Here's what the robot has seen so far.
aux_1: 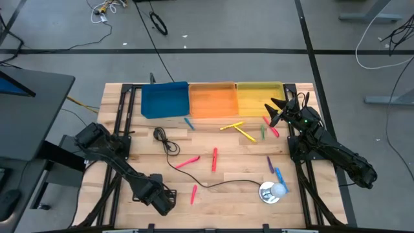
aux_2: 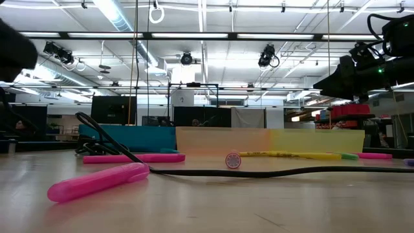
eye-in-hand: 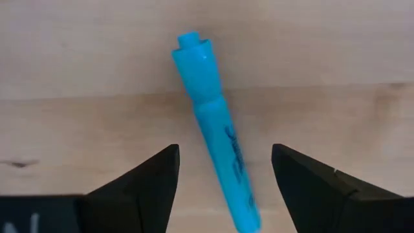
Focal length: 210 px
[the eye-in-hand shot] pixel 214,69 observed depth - 0.092 m
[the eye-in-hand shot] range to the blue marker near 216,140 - 0.103 m
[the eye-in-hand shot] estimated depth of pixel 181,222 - 0.160 m
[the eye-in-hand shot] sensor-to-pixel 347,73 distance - 0.104 m
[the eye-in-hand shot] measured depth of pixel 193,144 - 0.127 m
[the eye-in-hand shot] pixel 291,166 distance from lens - 0.085 m
